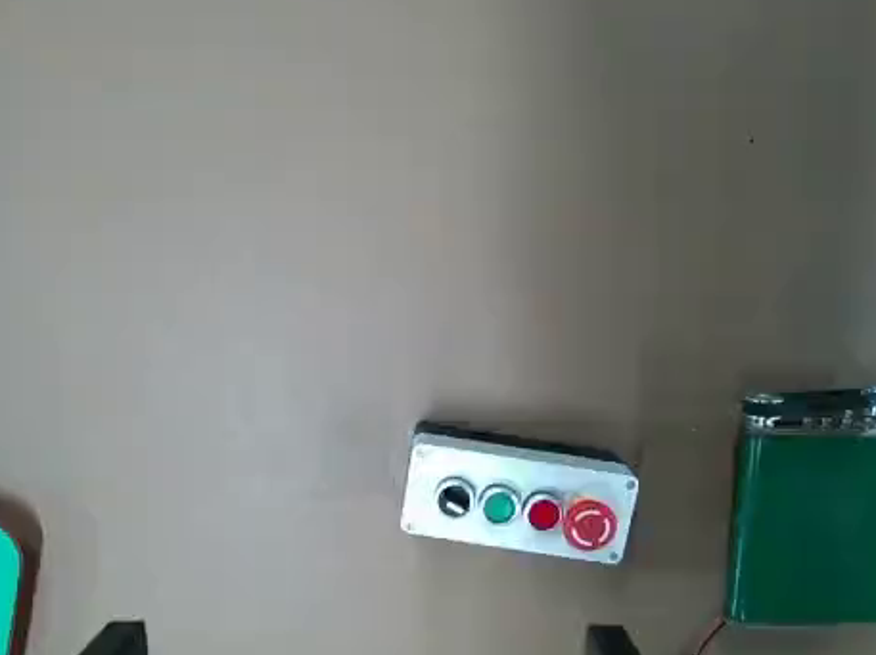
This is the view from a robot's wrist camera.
Any idea which is longer in real life, the round red button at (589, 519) or the control box at (478, 489)?
The control box
i want the round red button at (589, 519) where the control box at (478, 489) is. how far left/right, up/down and forward/back in camera terms?
Left 7.9 cm / up 2.0 cm / forward 1.5 cm
